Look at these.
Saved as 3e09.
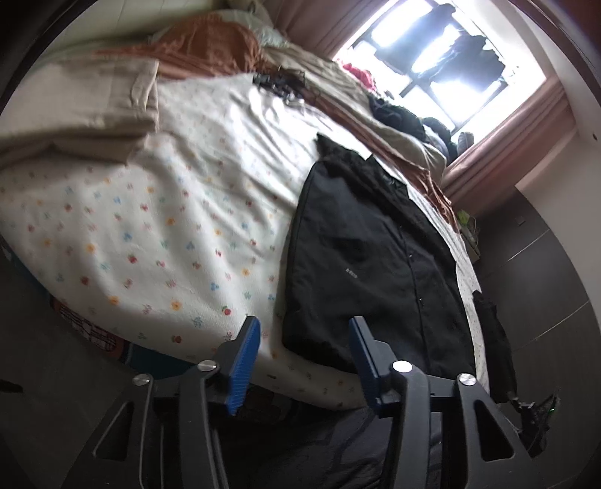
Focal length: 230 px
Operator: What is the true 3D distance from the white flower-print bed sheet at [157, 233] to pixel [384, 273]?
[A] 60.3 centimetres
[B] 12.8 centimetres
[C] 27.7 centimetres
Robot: C
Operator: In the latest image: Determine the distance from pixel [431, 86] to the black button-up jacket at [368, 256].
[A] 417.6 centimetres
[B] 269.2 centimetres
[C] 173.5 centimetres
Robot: B
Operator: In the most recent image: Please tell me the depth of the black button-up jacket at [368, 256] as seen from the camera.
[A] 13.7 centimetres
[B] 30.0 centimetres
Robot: B
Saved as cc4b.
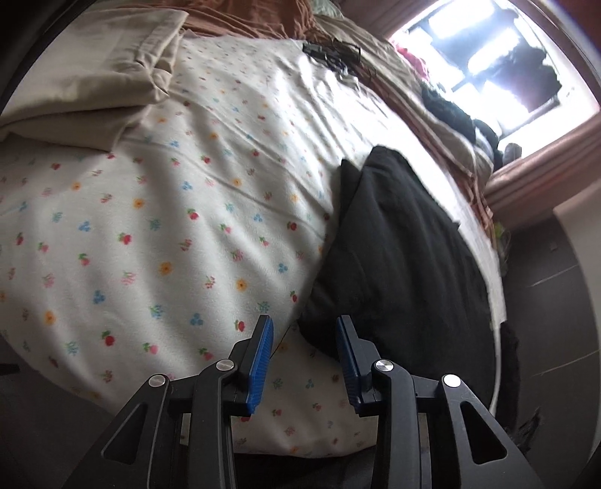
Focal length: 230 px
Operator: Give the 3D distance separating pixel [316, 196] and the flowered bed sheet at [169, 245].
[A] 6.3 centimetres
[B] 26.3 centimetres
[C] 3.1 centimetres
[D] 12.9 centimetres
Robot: D
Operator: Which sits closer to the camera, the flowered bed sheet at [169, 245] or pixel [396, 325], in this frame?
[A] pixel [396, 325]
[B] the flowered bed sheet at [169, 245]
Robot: B
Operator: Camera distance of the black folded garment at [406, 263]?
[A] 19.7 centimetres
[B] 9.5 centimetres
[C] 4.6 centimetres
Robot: A
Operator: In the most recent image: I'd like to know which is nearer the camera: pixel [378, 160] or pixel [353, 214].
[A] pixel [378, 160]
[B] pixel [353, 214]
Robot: B
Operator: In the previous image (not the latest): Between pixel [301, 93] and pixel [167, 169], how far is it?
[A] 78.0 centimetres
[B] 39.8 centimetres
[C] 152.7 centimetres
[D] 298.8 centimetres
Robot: A
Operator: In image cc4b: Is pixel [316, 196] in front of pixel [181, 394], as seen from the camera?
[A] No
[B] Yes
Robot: A
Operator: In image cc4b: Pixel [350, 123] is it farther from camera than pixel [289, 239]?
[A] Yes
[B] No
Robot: A
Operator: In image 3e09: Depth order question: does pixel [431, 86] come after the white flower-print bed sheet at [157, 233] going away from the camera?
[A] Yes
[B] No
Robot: A
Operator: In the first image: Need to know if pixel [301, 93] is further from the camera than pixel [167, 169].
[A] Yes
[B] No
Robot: A
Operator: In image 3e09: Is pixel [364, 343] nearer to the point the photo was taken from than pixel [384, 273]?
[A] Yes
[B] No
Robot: A
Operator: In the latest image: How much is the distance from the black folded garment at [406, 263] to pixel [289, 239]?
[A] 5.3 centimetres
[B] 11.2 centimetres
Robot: B
